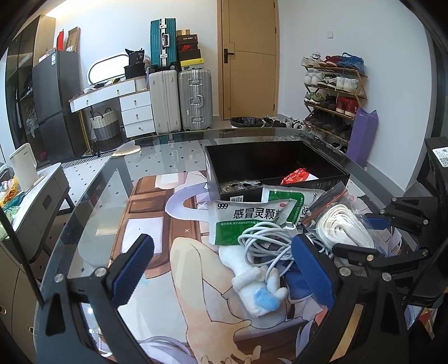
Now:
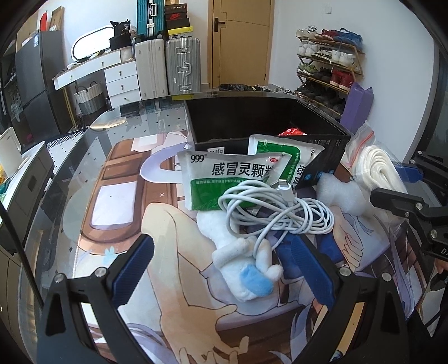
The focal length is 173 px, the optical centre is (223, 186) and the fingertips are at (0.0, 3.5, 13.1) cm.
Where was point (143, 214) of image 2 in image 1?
[171, 247]
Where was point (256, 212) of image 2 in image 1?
[267, 246]
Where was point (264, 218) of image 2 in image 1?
[274, 251]
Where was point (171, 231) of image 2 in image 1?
[196, 261]
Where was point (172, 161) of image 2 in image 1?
[194, 200]
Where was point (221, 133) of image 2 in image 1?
[236, 175]
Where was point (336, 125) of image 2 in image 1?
[337, 164]
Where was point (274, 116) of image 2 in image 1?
[283, 158]
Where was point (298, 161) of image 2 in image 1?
[303, 204]
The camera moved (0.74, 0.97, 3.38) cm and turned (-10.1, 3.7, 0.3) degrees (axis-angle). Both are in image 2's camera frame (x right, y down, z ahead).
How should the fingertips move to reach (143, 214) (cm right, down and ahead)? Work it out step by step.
Same point in image 1: (171, 247)
Lens distortion: too large to triangulate
Depth by eye ≈ 16.1 cm
Right of the camera ≈ -8.1 cm
Down from the camera ≈ 2.9 cm
From the fingertips = (right, down, depth) - fingertips = (-8.1, 2.9, 16.1) - (0.0, 3.5, 13.1) = (-8.1, -0.6, 3.0) cm
If I closed now, would that point be between the fingertips? no
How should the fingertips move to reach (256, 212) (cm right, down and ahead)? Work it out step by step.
Same point in image 1: (267, 246)
Lens distortion: small
Corrected for the turn = (267, 246) rotated by (10.1, -3.7, -0.3) degrees = (254, 213)
Disparity in x = 254 - 256 = -2 px, too small to triangulate
Depth by eye ≈ 14.1 cm
Right of the camera = (x - centre x) * depth / focal length = (256 - 223) * 14.1 / 173 = 2.7 cm
Down from the camera = (y - centre y) * depth / focal length = (212 - 186) * 14.1 / 173 = 2.1 cm
From the fingertips = (right, down, depth) - fingertips = (2.7, 2.1, 14.1) - (0.0, 3.5, 13.1) = (2.7, -1.4, 1.0) cm
If I closed now, would that point be between the fingertips? maybe
